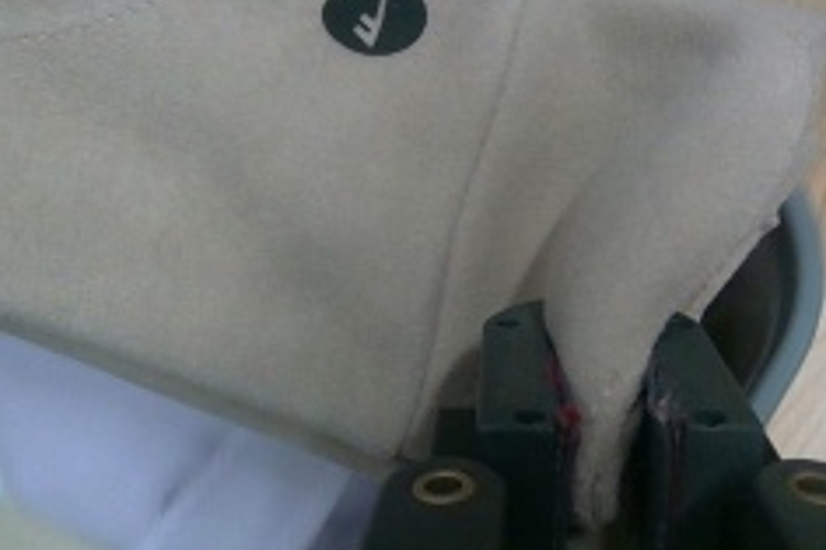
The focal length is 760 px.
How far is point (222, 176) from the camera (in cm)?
12.3
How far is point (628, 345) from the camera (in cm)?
9.8
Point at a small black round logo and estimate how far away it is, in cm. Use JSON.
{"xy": [372, 8], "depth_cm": 13.8}
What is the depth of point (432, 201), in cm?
11.9
